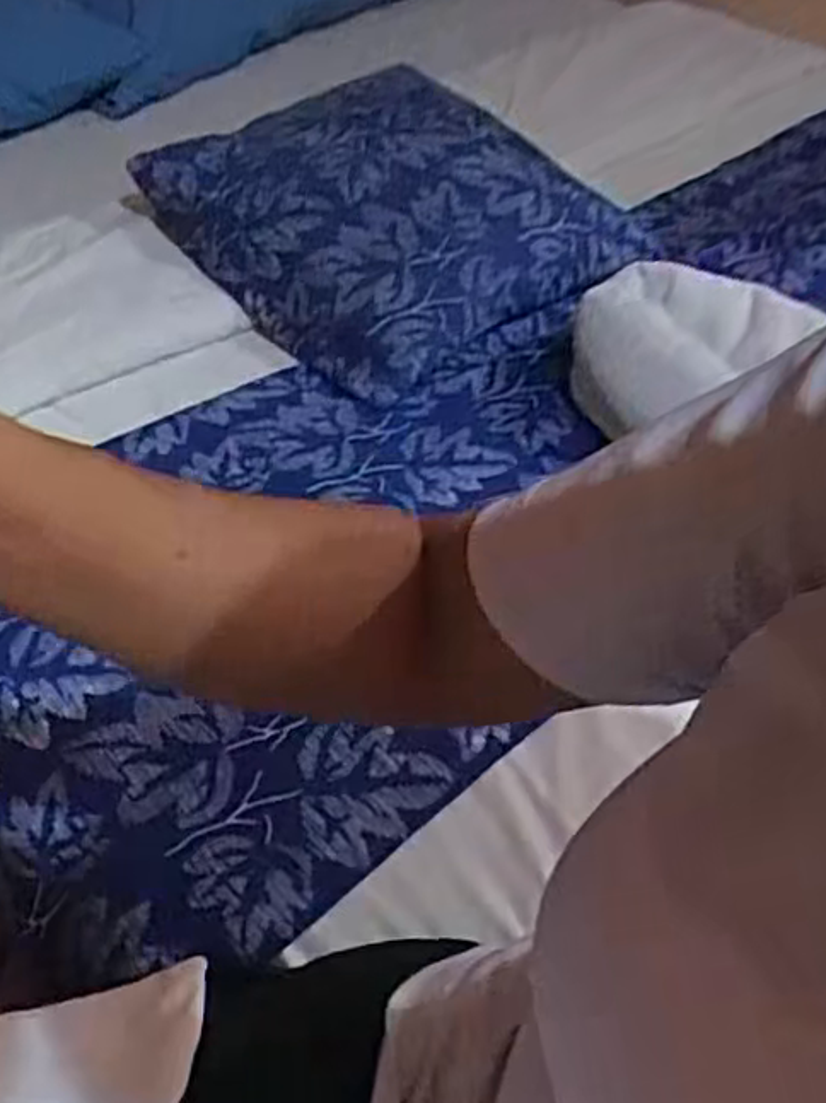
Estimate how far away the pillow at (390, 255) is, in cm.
98.9
